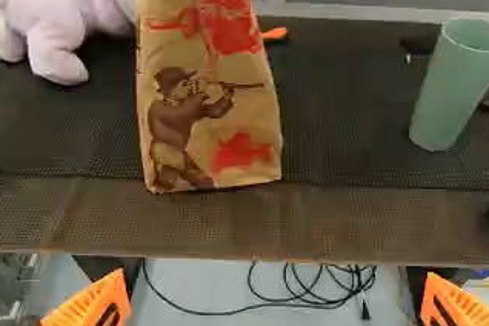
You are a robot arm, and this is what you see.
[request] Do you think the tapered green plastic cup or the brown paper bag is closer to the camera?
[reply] the brown paper bag
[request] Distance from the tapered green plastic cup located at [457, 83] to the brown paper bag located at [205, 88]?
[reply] 32.7 centimeters
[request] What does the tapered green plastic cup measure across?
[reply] 7.8 centimeters
